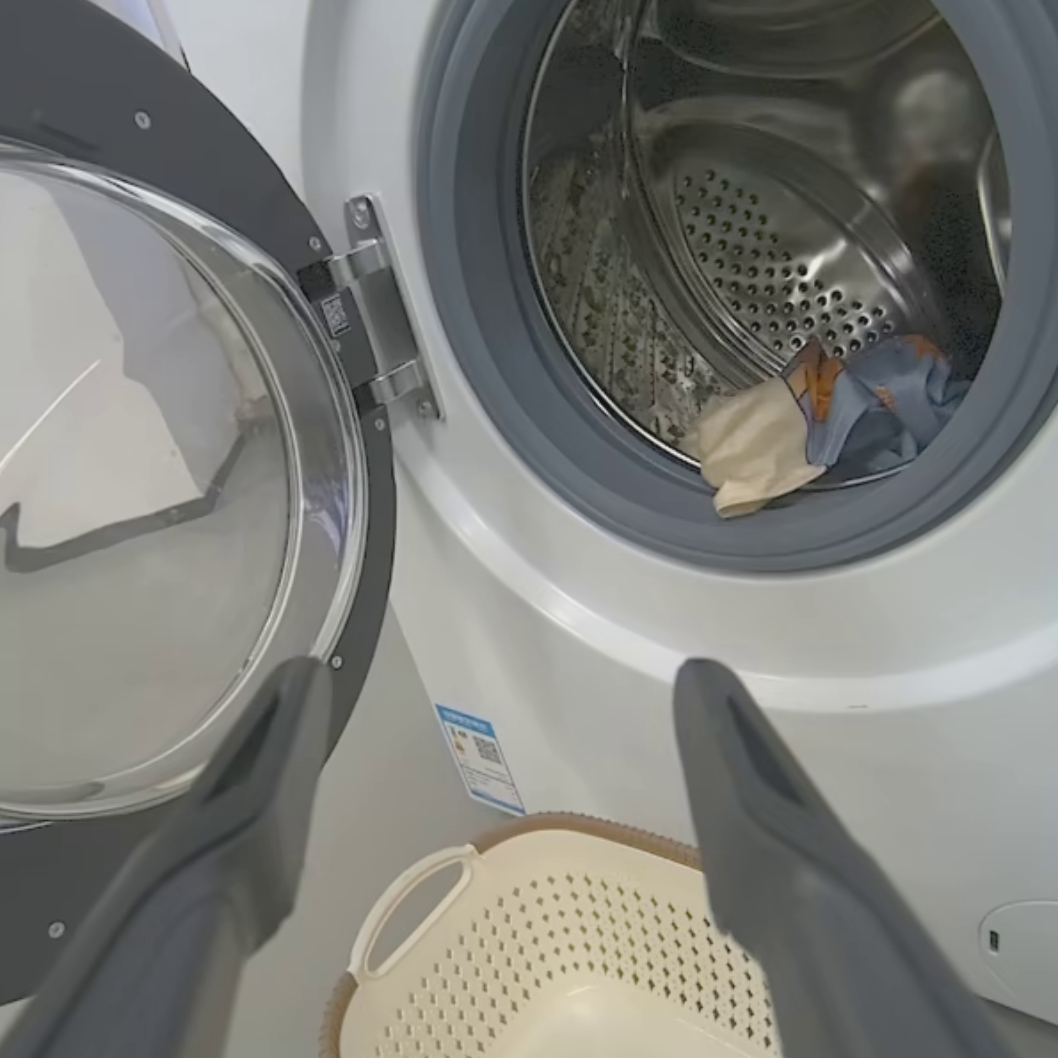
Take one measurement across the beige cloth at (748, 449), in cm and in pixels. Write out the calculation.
Real span ≈ 6.3 cm
Edge pixels: (701, 467), (806, 427)
Apparent span = √((806 - 701)² + (467 - 427)²) = 112 px
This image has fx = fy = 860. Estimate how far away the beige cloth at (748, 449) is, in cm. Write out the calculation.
Depth = focal length · real span / apparent span = 860 · 6.3 / 112 = 48.4 cm
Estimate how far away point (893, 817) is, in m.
0.445
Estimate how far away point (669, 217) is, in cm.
64.6
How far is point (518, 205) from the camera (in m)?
0.483
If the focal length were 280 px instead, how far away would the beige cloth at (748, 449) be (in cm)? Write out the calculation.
Depth = focal length · real span / apparent span = 280 · 6.3 / 112 = 15.8 cm
